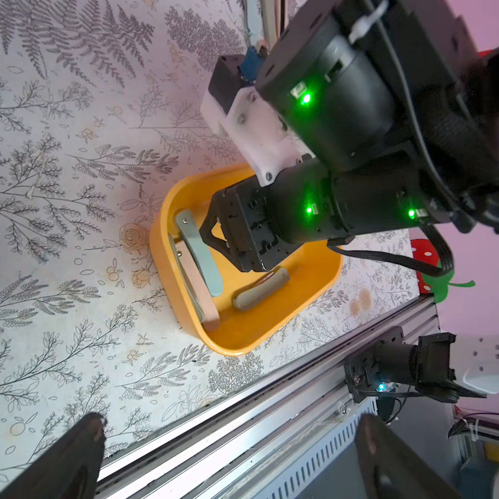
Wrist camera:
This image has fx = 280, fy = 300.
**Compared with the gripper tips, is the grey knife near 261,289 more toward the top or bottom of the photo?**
Top

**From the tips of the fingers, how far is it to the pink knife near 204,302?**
Around 8.6 in

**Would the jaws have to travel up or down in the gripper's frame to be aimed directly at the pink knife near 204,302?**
Down

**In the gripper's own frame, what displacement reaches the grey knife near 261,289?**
Right by 1.2 in, down by 4.1 in, forward by 9.7 in

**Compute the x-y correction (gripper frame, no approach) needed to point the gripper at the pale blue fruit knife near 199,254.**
Left by 1.7 in, down by 1.8 in

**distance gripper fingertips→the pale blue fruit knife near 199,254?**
Around 9.1 in

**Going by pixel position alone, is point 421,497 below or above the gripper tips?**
Below

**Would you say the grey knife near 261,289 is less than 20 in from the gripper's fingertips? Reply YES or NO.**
YES

